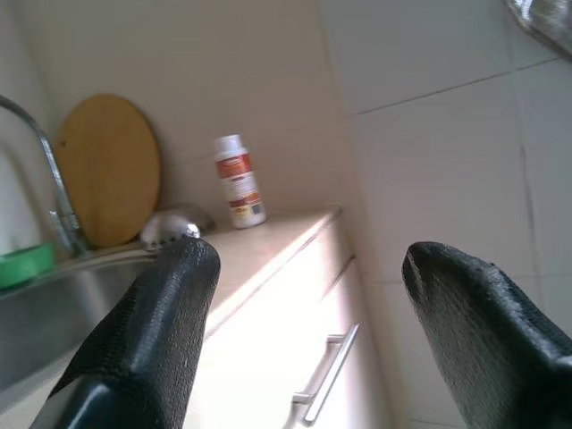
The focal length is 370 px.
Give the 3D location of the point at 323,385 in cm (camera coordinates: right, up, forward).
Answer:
(3.2, -16.3, 34.4)

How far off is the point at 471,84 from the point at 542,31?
0.074 m

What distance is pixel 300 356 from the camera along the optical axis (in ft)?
1.191

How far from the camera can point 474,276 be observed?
7.3 cm

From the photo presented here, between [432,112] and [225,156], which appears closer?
[432,112]

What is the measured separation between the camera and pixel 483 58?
386mm

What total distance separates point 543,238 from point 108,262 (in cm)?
58.8

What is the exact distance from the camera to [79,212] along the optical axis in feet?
2.255

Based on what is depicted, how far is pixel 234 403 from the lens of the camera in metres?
0.268

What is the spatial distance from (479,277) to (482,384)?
0.065 feet

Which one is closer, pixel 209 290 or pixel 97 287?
pixel 209 290

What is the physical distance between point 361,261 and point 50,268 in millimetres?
507

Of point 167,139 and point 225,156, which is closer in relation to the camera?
point 225,156

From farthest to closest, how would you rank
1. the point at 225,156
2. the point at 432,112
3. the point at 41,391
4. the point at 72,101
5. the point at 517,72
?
the point at 72,101, the point at 225,156, the point at 432,112, the point at 517,72, the point at 41,391

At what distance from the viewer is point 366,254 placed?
1.712 feet

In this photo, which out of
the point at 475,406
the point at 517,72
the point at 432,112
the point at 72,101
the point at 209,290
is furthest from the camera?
the point at 72,101

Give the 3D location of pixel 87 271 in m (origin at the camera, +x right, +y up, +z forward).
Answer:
(-0.312, -0.088, 0.558)

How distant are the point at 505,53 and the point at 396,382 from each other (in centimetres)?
46.3

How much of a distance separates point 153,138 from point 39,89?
1.105 feet

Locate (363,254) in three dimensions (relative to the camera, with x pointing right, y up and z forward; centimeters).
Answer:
(10.6, -5.8, 52.4)

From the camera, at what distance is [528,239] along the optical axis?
16.36 inches

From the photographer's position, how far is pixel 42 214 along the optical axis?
2.268 feet

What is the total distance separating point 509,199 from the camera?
1.355 ft
